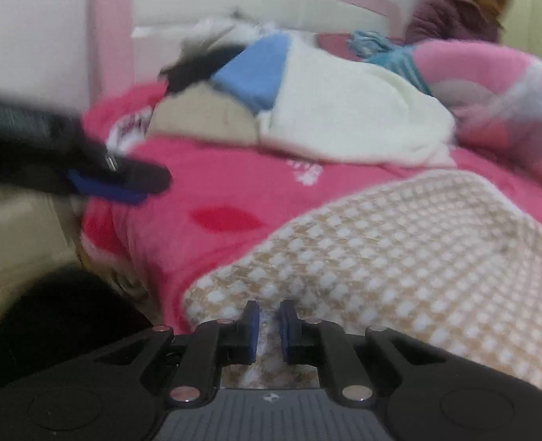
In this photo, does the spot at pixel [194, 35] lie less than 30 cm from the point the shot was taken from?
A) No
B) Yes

A)

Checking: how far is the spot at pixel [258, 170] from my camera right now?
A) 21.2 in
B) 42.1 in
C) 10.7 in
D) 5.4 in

C)

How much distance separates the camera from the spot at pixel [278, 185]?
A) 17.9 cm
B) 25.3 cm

B)

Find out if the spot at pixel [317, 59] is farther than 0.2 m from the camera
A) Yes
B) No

A)

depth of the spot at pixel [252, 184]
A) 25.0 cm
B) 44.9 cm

A)

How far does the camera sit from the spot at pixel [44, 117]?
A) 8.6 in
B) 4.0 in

B)

